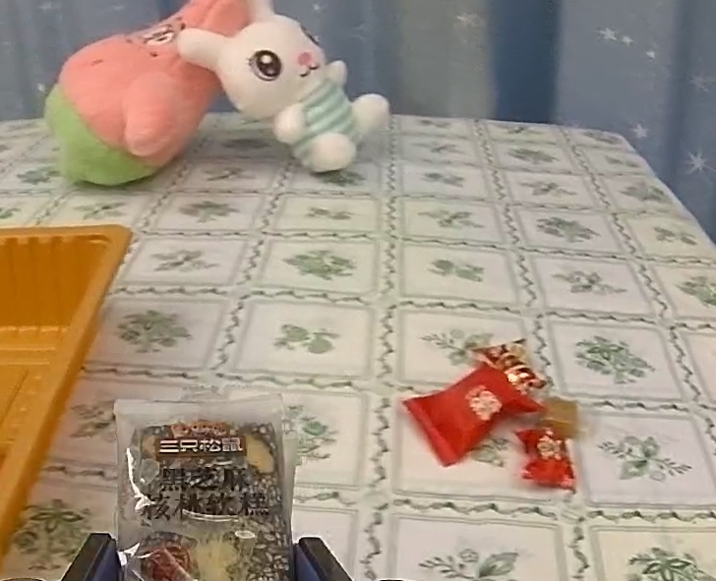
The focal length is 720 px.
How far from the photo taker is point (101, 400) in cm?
40.8

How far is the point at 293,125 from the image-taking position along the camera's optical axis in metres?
0.66

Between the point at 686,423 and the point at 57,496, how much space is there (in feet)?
1.18

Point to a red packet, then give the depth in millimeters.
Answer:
(468,411), 384 millimeters

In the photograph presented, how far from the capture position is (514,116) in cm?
90.6

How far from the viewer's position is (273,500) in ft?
0.47

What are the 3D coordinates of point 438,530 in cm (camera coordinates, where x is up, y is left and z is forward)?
(-11.2, -4.1, 33.6)

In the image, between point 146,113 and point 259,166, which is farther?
point 259,166

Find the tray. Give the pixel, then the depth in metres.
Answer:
(65, 347), 0.344 metres

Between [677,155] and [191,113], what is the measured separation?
0.63m

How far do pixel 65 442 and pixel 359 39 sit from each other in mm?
712

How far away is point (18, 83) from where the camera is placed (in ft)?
3.56

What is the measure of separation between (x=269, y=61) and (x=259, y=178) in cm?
11.3

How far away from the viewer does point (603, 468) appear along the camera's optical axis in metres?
0.38

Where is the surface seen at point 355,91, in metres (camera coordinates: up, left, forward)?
(0.262, -0.004, 0.953)

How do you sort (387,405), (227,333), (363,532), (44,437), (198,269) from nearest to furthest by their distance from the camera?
1. (44,437)
2. (363,532)
3. (387,405)
4. (227,333)
5. (198,269)

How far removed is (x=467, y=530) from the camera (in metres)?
0.34

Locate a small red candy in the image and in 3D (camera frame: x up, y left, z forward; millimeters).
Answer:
[549, 457], at (-82, -100, 363)

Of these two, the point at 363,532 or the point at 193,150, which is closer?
the point at 363,532

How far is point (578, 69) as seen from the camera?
2.845 feet
